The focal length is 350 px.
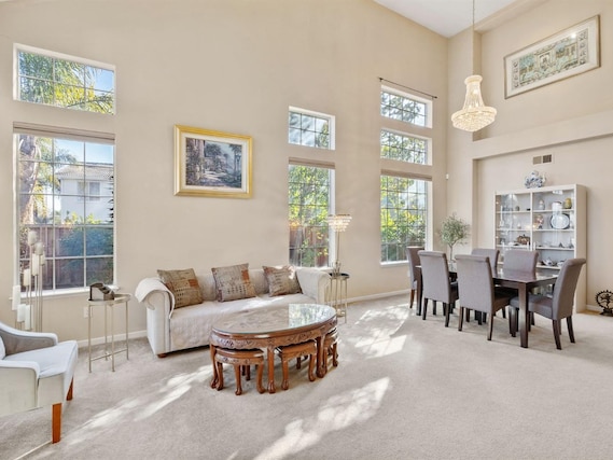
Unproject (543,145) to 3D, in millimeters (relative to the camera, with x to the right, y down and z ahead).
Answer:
(4101, -1453, 5924)

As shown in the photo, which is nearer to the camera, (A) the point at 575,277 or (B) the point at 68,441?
(B) the point at 68,441

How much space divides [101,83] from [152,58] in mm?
655

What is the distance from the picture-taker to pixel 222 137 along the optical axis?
463 centimetres

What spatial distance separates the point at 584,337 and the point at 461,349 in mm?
1673

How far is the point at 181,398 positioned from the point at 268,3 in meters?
5.17

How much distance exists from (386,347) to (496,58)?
6345 mm

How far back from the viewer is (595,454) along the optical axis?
1.98 m

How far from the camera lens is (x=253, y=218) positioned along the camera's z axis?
16.2ft

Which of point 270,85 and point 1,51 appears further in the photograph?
point 270,85

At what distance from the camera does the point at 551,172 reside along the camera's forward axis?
5942 mm

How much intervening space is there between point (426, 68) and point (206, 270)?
585cm

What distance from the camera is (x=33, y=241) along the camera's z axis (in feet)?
10.3

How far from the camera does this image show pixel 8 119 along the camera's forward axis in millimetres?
3489

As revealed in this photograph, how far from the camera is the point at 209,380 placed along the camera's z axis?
296cm

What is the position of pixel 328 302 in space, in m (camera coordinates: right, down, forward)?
(0.34, 1.15, 5.48)

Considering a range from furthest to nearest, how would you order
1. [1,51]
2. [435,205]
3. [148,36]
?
1. [435,205]
2. [148,36]
3. [1,51]

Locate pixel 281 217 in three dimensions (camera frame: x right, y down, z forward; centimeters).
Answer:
(-37, -19, 518)

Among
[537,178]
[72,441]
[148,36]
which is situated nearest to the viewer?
[72,441]

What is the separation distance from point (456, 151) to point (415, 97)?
1.40 metres

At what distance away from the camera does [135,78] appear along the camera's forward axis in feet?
13.5

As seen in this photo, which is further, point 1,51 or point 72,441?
point 1,51

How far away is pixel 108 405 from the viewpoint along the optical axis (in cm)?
256
